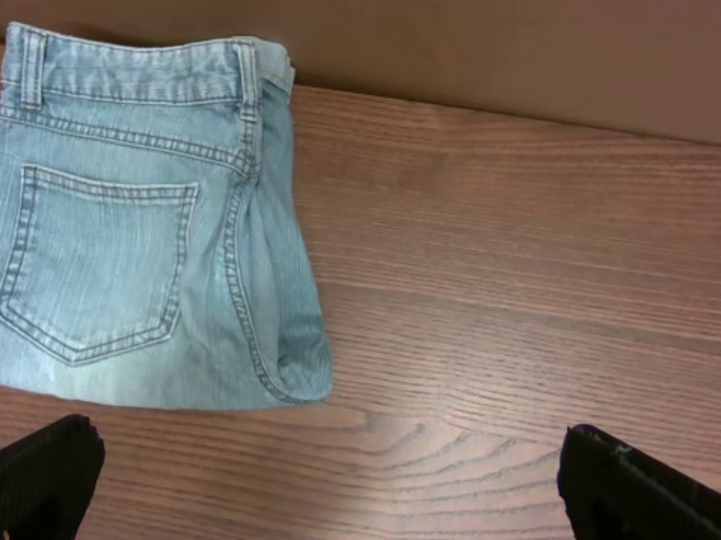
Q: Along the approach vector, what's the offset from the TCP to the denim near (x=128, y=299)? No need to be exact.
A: The forward offset of the denim near (x=128, y=299) from the gripper's fingertips along the gripper's axis is 9 in.
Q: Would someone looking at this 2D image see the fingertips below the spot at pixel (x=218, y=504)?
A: No.
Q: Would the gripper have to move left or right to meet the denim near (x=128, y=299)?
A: To reach the denim near (x=128, y=299), the hand has to go left.
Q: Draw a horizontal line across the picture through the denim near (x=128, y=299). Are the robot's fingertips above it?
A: No.
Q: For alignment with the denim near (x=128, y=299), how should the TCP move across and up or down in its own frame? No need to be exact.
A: To line the gripper up with the denim near (x=128, y=299) in its own frame, it should move 5 in left and 4 in down.
